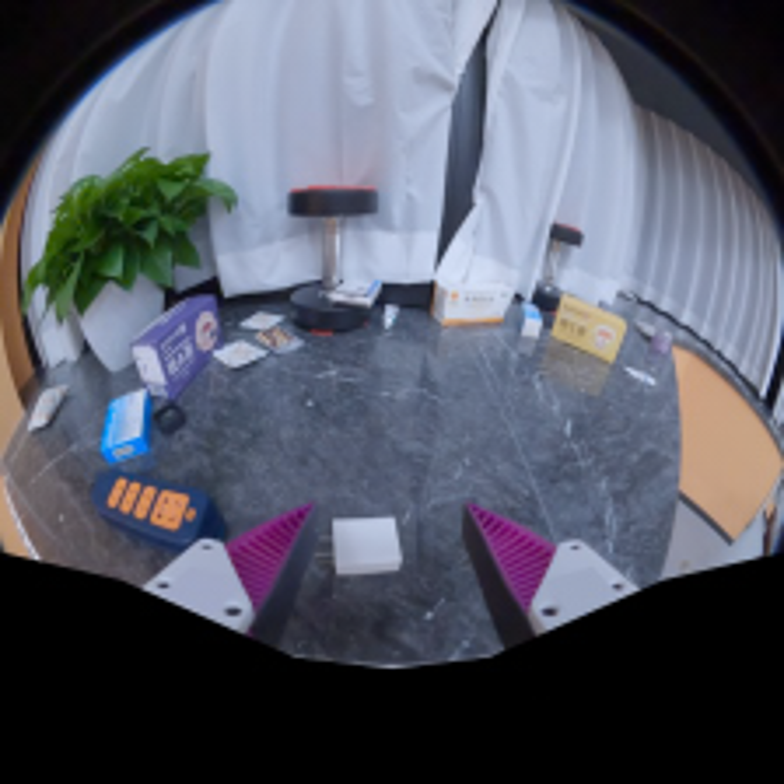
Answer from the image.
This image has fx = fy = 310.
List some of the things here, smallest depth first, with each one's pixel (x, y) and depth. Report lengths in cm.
small black round object: [169, 418]; 32.4 cm
purple box: [180, 344]; 37.1 cm
small black round object: [320, 201]; 41.7 cm
white packet: [239, 355]; 46.6 cm
small black round object: [309, 309]; 52.8 cm
yellow box: [593, 330]; 57.7 cm
white packet: [260, 320]; 57.8 cm
white and orange box: [453, 302]; 60.5 cm
small white blue box: [530, 316]; 62.6 cm
small black round object: [565, 232]; 67.1 cm

